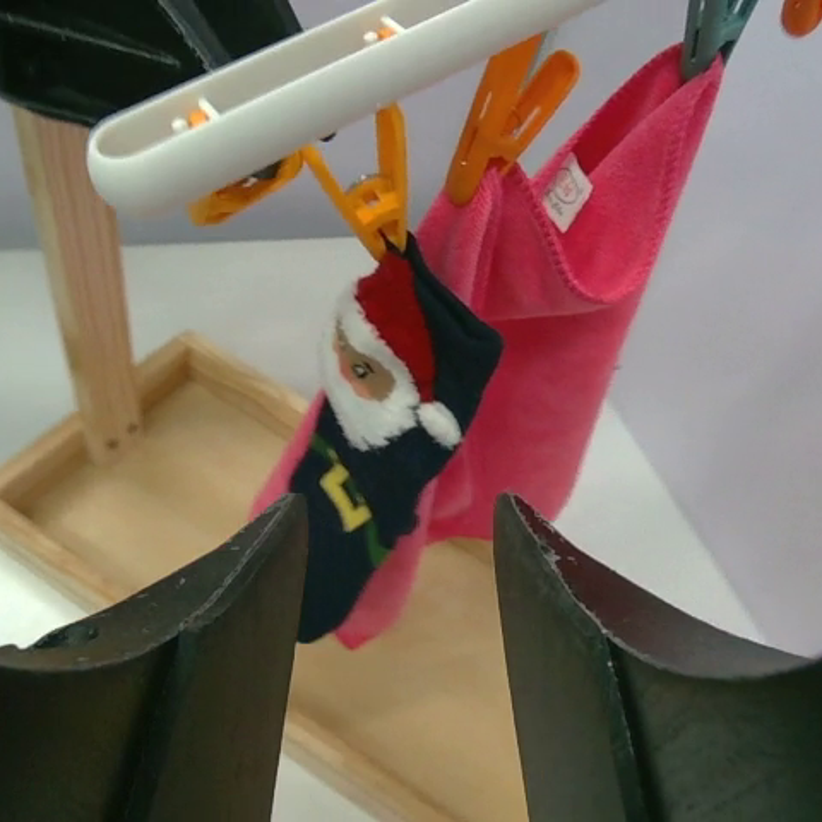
Compared with the end orange clip at 797,26, the sock at 408,358 sits to the left in the photo.
The end orange clip at 797,26 is the target; the vertical direction the sock at 408,358 needs to travel in the image is up.
